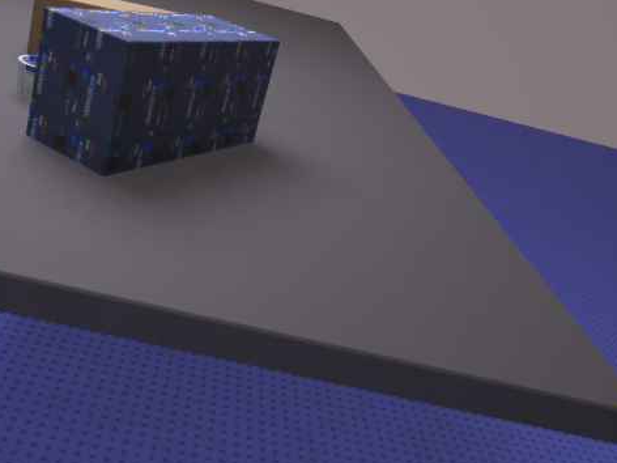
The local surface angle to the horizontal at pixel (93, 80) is 90 degrees.
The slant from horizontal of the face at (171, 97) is 90 degrees.
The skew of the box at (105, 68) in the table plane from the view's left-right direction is 61 degrees.
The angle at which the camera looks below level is 23 degrees.
